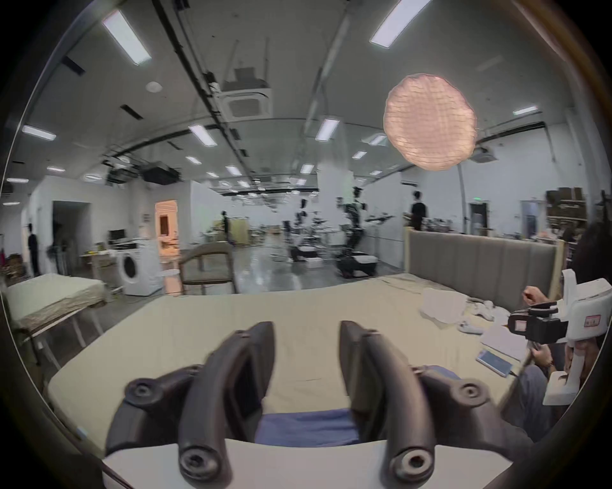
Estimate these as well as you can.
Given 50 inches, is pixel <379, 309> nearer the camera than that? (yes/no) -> yes
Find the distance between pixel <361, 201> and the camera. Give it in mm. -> 2984 millimetres
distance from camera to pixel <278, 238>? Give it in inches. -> 298.0 inches
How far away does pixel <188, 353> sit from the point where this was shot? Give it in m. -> 0.501 metres
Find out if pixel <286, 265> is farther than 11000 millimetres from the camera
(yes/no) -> no
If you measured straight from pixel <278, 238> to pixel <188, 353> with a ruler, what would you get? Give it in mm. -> 7140 millimetres
